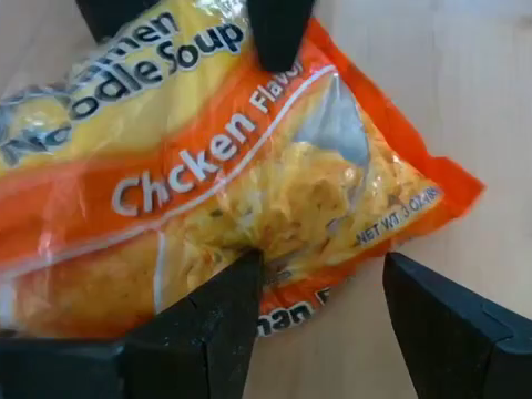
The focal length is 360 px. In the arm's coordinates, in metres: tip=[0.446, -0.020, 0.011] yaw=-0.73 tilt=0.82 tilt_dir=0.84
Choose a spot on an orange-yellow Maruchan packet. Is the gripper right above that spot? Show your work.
Orange-yellow Maruchan packet: at (165, 164)
Going straight down, the gripper lands at: (321, 265)
Gap right in the image ≈ -0.041 m
Gap up in the image ≈ 0.018 m
Image right, in the arm's axes = (cos(yaw), sin(yaw)) = (cos(-0.73), sin(-0.73)) = (0.745, -0.667)
Image up, in the arm's axes = (-sin(yaw), cos(yaw)) = (0.667, 0.745)
Move = gap right × image right + gap up × image up = -0.041 × (0.745, -0.667) + 0.018 × (0.667, 0.745) = (-0.019, 0.041) m
New position = tip + move = (0.446, -0.020) + (-0.019, 0.041) = (0.427, 0.021) m
Distance to move = √((-0.019)² + 0.041²) = 0.045 m
Lined up (within 0.02 m)? 0.045 ≥ 0.02, so no
